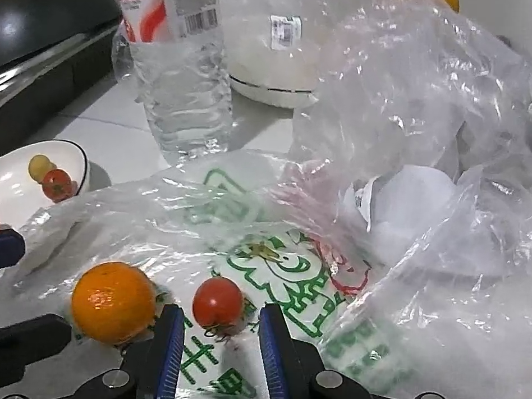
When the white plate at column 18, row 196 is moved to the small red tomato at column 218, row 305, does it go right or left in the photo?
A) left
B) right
B)
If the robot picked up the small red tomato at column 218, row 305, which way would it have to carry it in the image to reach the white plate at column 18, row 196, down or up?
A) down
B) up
B)
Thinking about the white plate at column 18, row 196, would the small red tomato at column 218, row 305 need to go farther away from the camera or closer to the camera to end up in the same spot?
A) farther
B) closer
A)
